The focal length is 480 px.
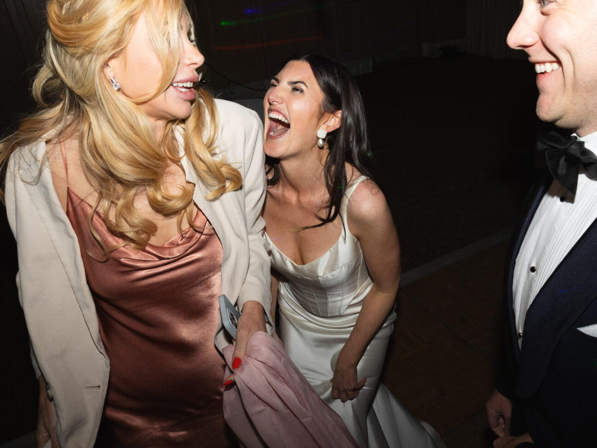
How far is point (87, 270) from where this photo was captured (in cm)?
172

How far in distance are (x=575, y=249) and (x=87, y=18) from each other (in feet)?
4.94

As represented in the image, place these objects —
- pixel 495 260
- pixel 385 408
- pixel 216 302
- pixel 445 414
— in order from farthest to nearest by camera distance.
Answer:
1. pixel 495 260
2. pixel 445 414
3. pixel 385 408
4. pixel 216 302

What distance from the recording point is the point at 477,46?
1097cm

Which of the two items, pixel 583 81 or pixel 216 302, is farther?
pixel 216 302

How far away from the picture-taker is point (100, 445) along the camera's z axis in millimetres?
3157

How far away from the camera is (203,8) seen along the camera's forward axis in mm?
8852

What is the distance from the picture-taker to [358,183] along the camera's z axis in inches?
77.8

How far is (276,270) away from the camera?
2.32m

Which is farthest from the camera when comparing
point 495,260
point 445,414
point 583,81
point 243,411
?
point 495,260

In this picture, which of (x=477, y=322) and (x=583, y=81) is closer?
(x=583, y=81)

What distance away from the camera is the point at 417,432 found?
2.43 meters

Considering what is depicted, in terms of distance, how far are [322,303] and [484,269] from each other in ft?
7.26

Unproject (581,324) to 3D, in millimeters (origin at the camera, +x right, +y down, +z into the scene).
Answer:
(651, 229, 1063)

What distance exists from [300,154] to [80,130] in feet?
2.78

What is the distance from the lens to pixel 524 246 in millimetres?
1411

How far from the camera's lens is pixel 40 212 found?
1.60 metres

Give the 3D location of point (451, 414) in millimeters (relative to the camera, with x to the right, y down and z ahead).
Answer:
(900, 1108, 2794)

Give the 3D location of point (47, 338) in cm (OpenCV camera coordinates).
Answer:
(-81, 37, 165)

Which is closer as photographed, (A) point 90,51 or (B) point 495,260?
(A) point 90,51

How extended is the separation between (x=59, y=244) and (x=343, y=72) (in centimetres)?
128

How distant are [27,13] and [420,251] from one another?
7664 mm

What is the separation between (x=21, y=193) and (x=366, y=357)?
1.49 m
